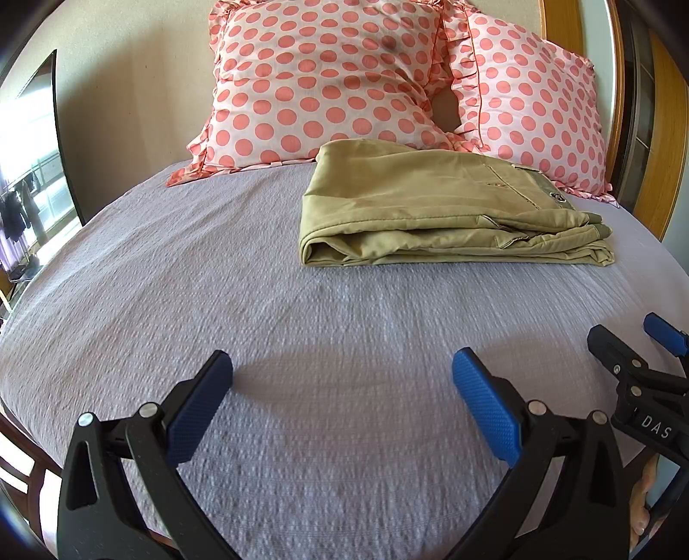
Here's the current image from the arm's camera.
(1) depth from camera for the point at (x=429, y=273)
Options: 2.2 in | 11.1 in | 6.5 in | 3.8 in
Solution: 6.5 in
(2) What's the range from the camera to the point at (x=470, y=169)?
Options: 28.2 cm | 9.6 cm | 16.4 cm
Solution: 28.2 cm
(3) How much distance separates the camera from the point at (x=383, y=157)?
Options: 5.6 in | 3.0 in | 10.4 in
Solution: 10.4 in
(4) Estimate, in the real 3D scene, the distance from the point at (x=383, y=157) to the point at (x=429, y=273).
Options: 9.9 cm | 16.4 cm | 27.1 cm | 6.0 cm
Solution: 16.4 cm
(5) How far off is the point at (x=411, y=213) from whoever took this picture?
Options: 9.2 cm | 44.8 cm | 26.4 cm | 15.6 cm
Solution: 15.6 cm
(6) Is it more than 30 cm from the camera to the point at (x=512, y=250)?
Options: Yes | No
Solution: No
